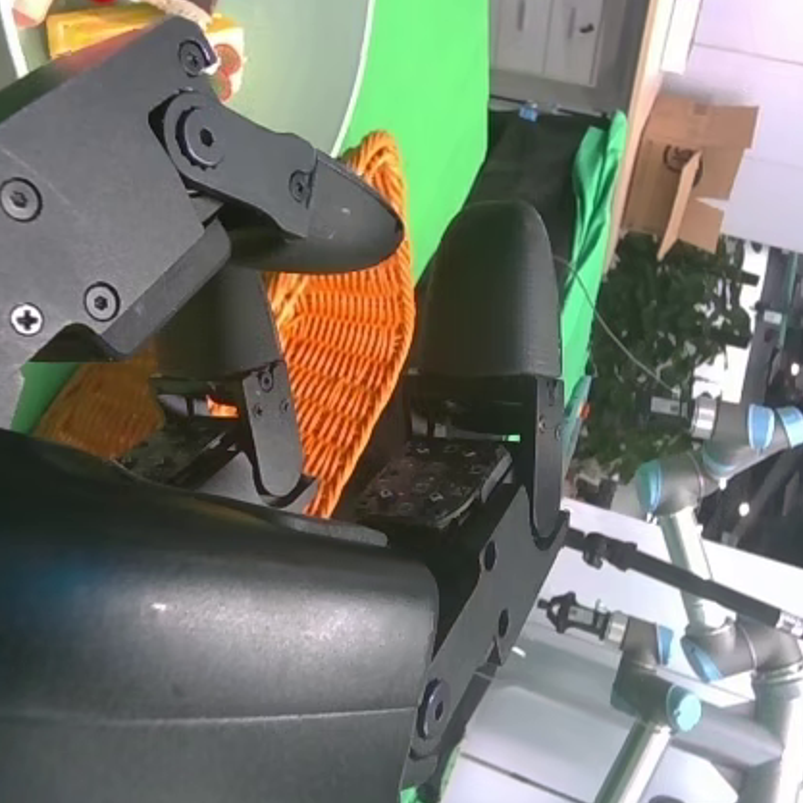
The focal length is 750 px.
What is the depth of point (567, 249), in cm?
116.6
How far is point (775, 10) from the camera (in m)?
2.131
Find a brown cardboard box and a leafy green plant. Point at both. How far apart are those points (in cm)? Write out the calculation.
Brown cardboard box: at (696, 143), depth ~ 224.1 cm
Leafy green plant: at (674, 312), depth ~ 427.5 cm
Gap in the image plane ~ 61.5 cm
Depth gap = 427.5 - 224.1 = 203.4 cm
Total distance = sqrt(gap in the image plane**2 + depth gap**2) = sqrt(61.5**2 + 203.4**2) = 212.5 cm
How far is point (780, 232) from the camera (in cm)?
266.6
